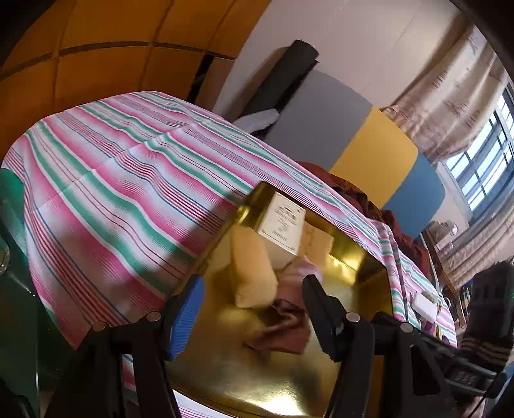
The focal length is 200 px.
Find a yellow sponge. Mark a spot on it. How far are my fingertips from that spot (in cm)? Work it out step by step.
Where the fingertips would meet: pixel (252, 276), depth ~ 13.1 cm
Yellow sponge: pixel (254, 280), depth ~ 16.4 cm
Ahead = object depth - fingertip depth = 16.4 - 13.1 = 3.3 cm
Right of the fingertips ~ 0.2 cm
Down from the fingertips ~ 1.3 cm
Total distance = sqrt(ahead**2 + right**2 + down**2) = sqrt(3.3**2 + 0.2**2 + 1.3**2) = 3.6 cm
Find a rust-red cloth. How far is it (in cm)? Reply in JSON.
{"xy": [350, 192], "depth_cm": 69.2}
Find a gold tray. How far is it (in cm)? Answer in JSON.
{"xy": [238, 380], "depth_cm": 14.5}
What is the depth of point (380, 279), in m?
0.284
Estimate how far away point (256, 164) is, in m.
0.405
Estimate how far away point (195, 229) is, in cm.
24.0
